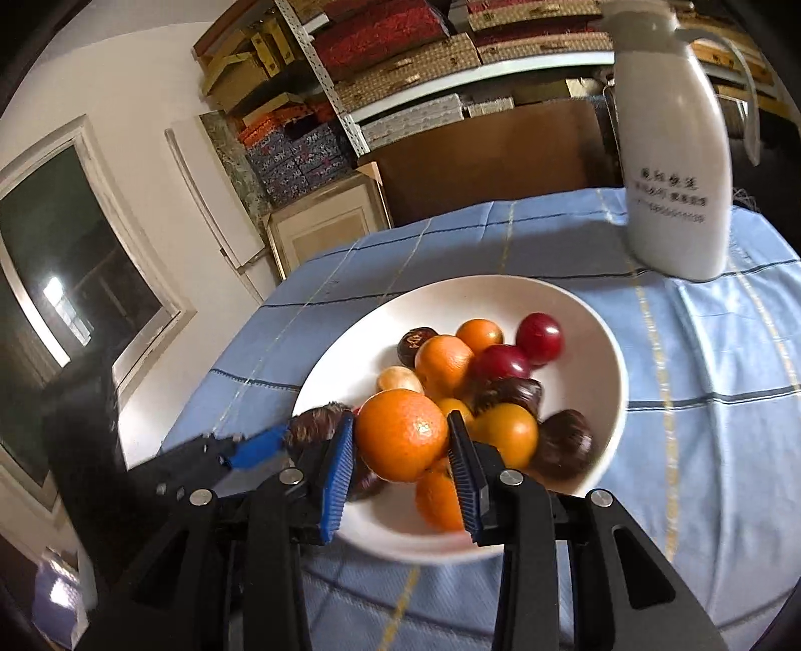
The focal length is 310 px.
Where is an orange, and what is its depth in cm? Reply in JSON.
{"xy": [401, 430], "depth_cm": 10.5}
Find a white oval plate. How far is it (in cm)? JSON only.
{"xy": [588, 380], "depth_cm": 18.5}
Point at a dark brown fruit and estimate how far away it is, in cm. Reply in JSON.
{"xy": [563, 453], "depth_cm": 14.2}
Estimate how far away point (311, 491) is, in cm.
7.3
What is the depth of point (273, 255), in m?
1.457
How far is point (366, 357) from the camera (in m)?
0.304
